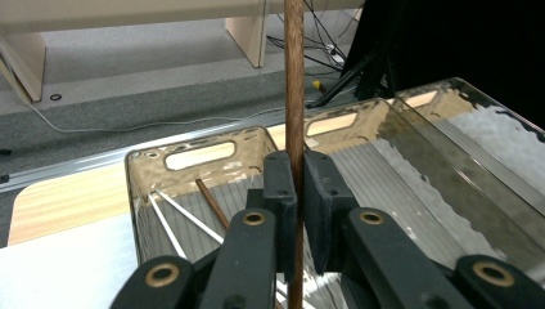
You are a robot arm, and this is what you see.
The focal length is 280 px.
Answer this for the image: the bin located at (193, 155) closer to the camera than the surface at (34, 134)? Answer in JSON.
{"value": true}
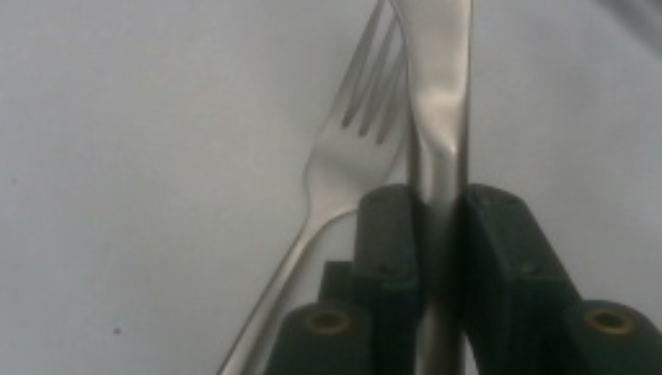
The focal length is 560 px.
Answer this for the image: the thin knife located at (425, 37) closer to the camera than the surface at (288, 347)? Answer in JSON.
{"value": false}
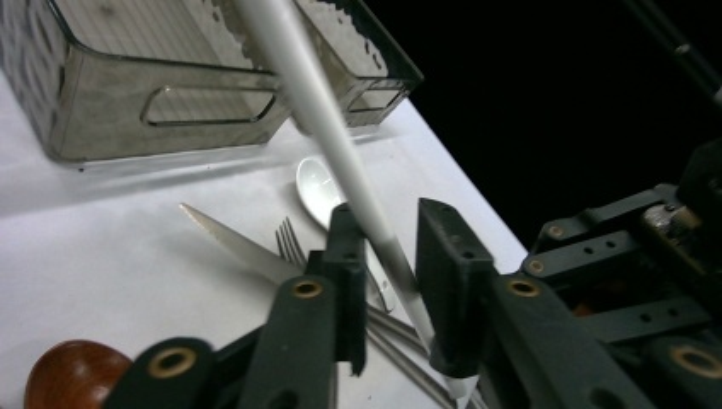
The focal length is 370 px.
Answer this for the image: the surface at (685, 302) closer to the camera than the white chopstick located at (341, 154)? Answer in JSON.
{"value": false}
